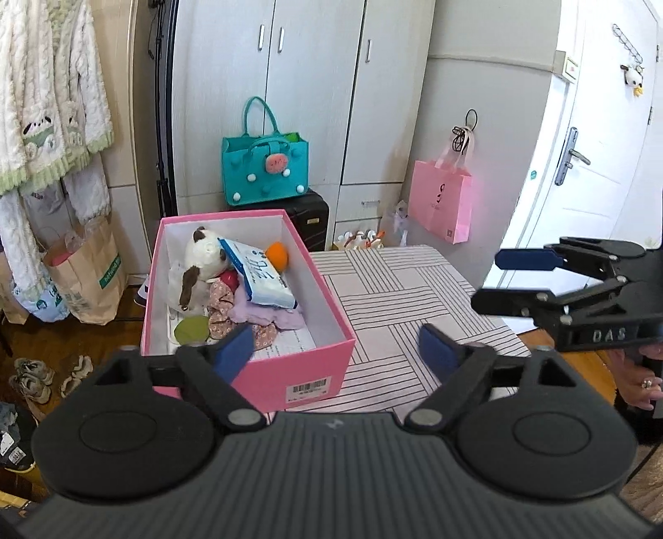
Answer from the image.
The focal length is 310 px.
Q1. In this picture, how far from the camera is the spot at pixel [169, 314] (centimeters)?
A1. Close to 38.6 cm.

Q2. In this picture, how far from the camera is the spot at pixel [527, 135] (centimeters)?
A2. Close to 78.0 cm.

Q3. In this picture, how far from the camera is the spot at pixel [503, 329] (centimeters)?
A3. Close to 48.3 cm.

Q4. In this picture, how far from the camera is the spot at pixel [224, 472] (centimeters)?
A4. Close to 3.9 cm.

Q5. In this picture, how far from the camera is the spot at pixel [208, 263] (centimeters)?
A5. Close to 40.8 cm.

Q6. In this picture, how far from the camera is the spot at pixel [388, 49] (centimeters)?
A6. Close to 104.3 cm.

